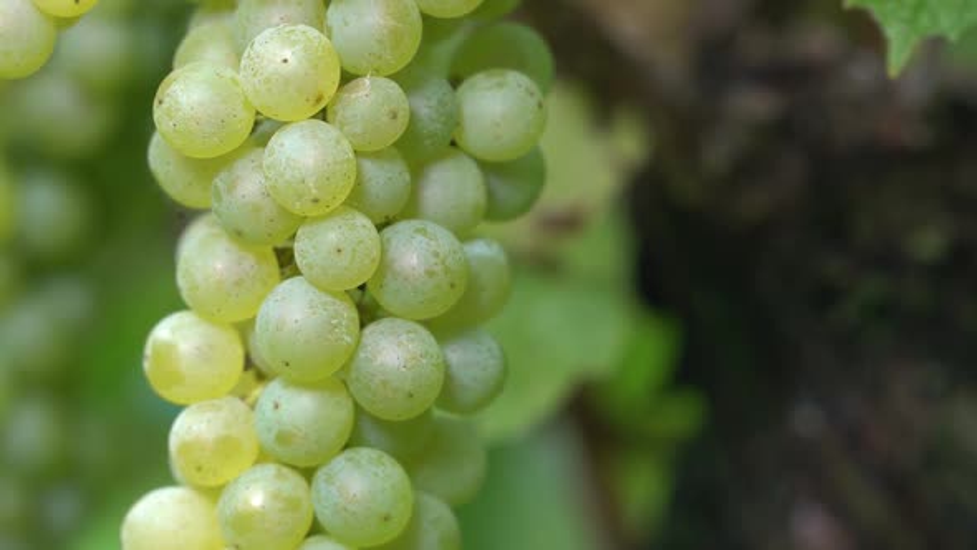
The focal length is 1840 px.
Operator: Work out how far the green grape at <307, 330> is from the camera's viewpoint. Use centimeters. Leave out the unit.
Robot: 24.8
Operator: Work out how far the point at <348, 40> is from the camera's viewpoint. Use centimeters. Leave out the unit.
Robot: 25.1
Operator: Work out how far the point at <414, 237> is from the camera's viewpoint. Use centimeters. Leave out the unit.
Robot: 25.7
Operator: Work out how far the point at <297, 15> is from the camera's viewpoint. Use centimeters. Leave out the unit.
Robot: 25.6
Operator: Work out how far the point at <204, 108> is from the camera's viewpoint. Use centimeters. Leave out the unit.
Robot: 24.9
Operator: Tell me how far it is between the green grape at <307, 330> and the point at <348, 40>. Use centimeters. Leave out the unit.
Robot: 4.0
